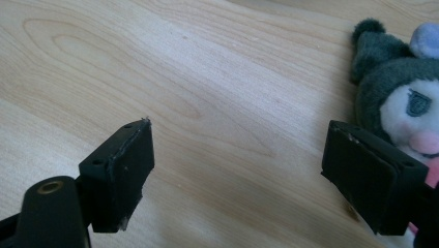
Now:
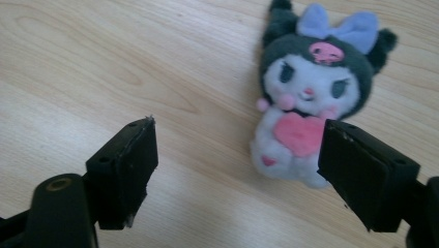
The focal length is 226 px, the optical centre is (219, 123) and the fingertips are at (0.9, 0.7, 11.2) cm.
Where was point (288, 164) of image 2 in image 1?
out of view
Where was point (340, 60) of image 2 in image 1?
out of view
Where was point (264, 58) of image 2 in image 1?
[376, 86]
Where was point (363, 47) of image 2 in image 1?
out of view
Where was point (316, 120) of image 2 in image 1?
out of view
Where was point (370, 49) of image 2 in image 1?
out of view
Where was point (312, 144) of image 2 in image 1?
out of view
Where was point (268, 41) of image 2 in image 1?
[369, 68]
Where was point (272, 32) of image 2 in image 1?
[373, 57]
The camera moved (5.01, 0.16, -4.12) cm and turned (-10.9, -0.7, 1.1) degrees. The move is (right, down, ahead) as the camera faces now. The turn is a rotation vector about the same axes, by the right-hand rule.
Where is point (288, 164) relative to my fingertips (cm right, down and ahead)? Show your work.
Same point in image 1: out of view, so can't triangulate
Estimated depth ≈ 13.0 cm
Right of the camera = (x - centre x) × depth / focal length = (288 - 219) × 13.0 / 226 = 4.0 cm
Down from the camera = (y - centre y) × depth / focal length = (164 - 123) × 13.0 / 226 = 2.4 cm
Offset = (right, down, depth) - fingertips = (4.0, 2.4, 13.0) - (0.9, 0.7, 11.2) = (3.1, 1.7, 1.8) cm
Between the fingers? no
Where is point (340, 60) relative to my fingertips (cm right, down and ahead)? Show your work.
Same point in image 1: out of view, so can't triangulate
Estimated depth ≈ 13.4 cm
Right of the camera = (x - centre x) × depth / focal length = (340 - 219) × 13.4 / 226 = 7.2 cm
Down from the camera = (y - centre y) × depth / focal length = (60 - 123) × 13.4 / 226 = -3.7 cm
Offset = (right, down, depth) - fingertips = (7.2, -3.7, 13.4) - (0.9, 0.7, 11.2) = (6.3, -4.4, 2.2) cm
Between the fingers? no
